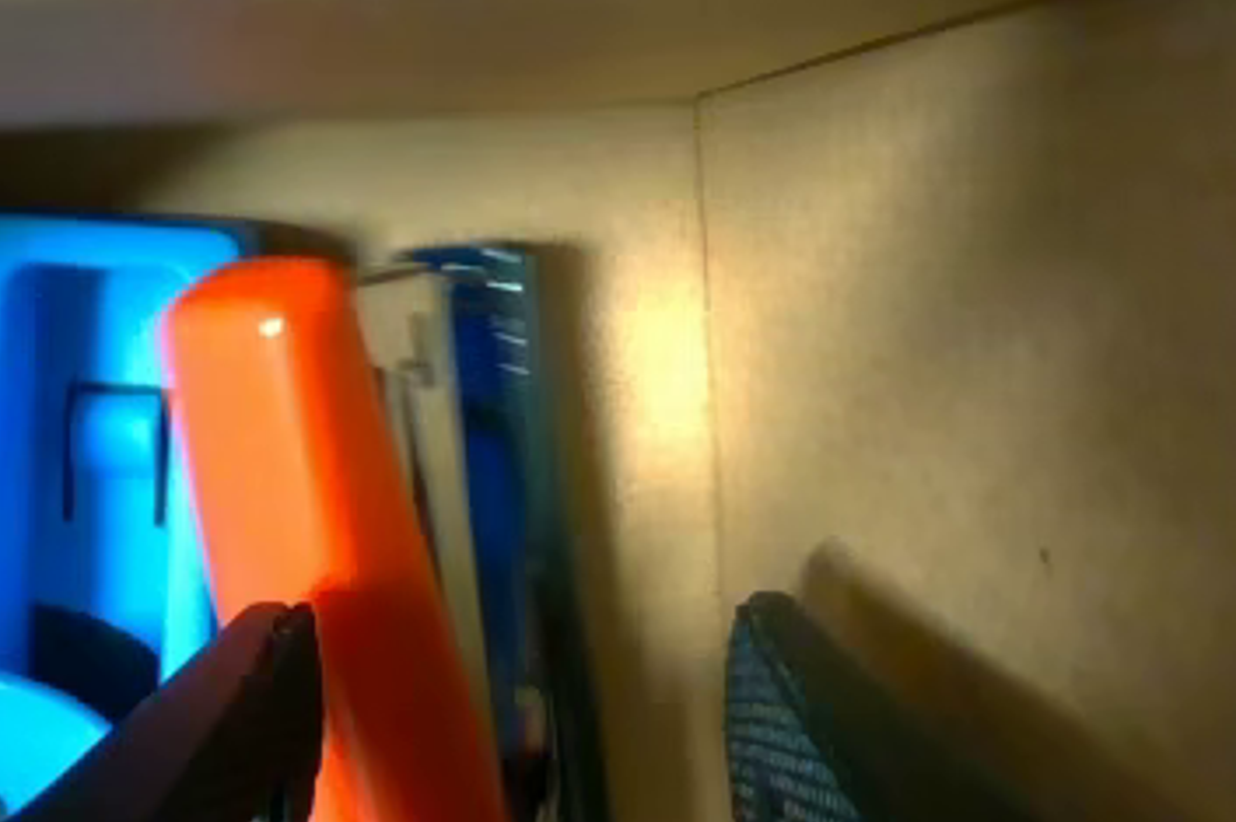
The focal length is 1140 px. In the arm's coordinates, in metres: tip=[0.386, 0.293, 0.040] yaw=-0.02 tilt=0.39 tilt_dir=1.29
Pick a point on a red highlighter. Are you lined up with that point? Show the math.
Red highlighter: pixel (309, 533)
Going straight down, the gripper lands at: (484, 562)
Gap right in the picture: about -0.017 m
Gap up in the picture: about 0.010 m
Picture right, in the arm's axes = (cos(yaw), sin(yaw)) = (cos(-0.02), sin(-0.02)) = (1.000, -0.020)
Picture up, in the arm's axes = (-sin(yaw), cos(yaw)) = (0.020, 1.000)
Move = gap right * picture right + gap up * picture up = -0.017 * (1.000, -0.020) + 0.010 * (0.020, 1.000) = (-0.017, 0.010) m
Target = tip + move = (0.386, 0.293) + (-0.017, 0.010) = (0.369, 0.303) m
Distance to move = sqrt((-0.017)^2 + 0.010^2) = 0.01972 m
Lined up (within 0.02 m)? 0.01972 < 0.02, so yes
